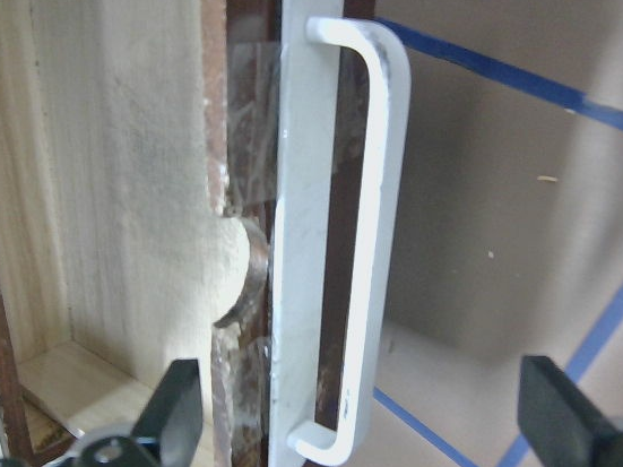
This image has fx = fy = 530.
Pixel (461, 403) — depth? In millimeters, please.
340 mm
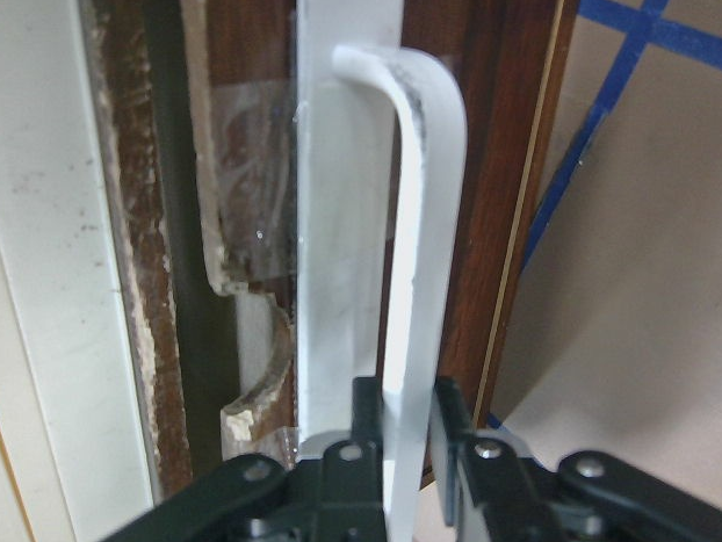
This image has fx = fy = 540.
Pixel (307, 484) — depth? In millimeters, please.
103 mm
